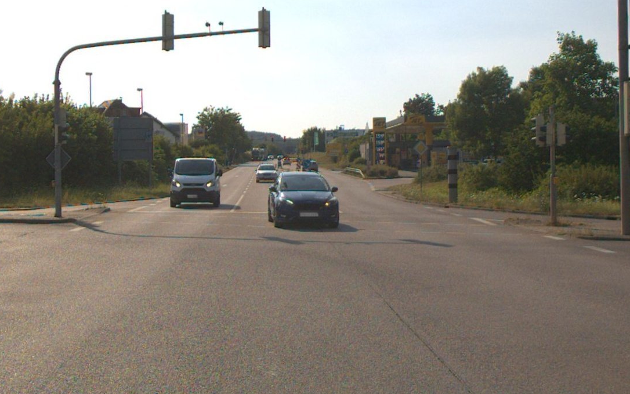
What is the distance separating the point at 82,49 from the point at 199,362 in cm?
2416

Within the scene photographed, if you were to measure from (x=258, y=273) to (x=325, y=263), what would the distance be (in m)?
2.09

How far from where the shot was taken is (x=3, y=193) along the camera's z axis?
47.3 m

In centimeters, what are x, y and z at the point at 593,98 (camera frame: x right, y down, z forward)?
(1833, -621, 6235)

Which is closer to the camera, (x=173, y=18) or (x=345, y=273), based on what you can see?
(x=345, y=273)

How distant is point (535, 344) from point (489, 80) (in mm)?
62619

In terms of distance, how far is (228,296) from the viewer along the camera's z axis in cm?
1174

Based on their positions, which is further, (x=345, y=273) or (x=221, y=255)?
(x=221, y=255)

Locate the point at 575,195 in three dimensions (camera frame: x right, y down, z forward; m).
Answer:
(9.11, -0.07, 33.16)

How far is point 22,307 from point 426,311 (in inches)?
179

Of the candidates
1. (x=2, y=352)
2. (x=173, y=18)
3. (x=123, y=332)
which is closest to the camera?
(x=2, y=352)

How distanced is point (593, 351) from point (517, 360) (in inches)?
33.2

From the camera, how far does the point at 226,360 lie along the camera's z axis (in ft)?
25.8

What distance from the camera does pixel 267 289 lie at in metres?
12.4

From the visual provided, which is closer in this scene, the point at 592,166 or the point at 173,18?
the point at 173,18

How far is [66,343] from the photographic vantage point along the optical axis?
8.45 m

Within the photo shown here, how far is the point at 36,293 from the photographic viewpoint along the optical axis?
11.7m

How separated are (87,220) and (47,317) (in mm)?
18751

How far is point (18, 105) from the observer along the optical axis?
54.1 meters

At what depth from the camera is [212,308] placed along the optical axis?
10.7 meters

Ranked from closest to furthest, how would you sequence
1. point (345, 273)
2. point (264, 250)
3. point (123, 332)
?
point (123, 332)
point (345, 273)
point (264, 250)

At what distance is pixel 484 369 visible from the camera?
7.63 meters

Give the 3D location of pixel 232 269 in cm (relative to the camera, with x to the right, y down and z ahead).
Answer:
(-131, 110, 1485)
